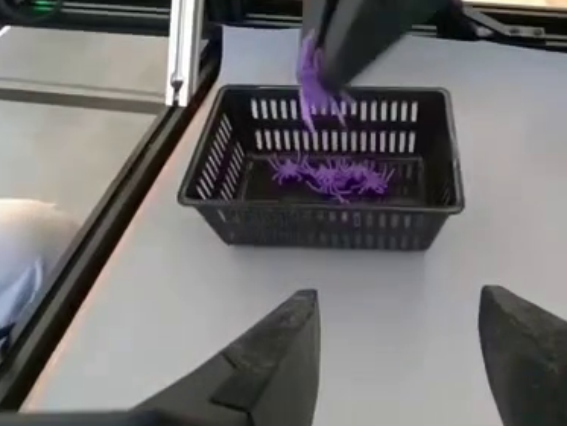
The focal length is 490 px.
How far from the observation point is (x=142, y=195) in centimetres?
37.9

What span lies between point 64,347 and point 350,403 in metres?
0.163

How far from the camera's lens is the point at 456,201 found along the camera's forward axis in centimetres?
24.8

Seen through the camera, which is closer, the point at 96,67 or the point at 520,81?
the point at 520,81

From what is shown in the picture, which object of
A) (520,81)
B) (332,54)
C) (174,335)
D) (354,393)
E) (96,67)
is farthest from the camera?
(96,67)

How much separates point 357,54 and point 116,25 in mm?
453

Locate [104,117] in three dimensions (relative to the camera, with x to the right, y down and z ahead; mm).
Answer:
(-610, -327, 1836)

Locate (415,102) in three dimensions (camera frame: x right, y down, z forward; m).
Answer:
(0.088, -0.073, 0.321)

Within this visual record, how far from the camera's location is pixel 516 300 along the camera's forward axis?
0.091 meters

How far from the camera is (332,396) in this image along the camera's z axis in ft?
0.795

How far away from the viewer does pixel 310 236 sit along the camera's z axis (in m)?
0.293

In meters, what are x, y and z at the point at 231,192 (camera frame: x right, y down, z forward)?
(-0.033, -0.013, 0.338)

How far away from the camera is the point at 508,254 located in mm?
279

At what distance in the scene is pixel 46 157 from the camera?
5.603 ft

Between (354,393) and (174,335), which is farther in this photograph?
(174,335)

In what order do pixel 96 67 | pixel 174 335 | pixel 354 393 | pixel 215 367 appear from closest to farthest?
1. pixel 215 367
2. pixel 354 393
3. pixel 174 335
4. pixel 96 67

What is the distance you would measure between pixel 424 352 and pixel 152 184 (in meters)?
0.229

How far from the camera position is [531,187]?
312mm

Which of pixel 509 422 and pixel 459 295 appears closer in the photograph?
pixel 509 422

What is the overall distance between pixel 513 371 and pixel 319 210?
0.629ft

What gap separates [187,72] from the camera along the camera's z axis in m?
0.428

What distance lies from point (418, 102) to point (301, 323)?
0.875ft

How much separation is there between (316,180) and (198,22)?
7.05 inches
